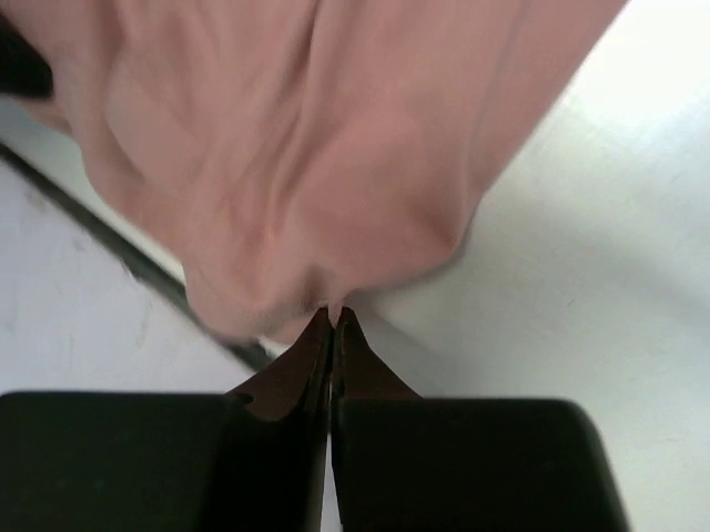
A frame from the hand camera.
Question: I'm wondering how far the dark strip at 133,261 is from the point at 253,104. (in centimetres) Number only.
Answer: 9.7

Question: What distance separates the dark strip at 133,261 from the camera? (in centimetres) Number only.
Answer: 19.4

Question: How far is the point at 127,140 to the point at 404,118? (in centimetres) Number only.
Answer: 10.5

Question: Which one is more in the foreground, the point at 656,494 or the point at 192,359?
Answer: point at 656,494

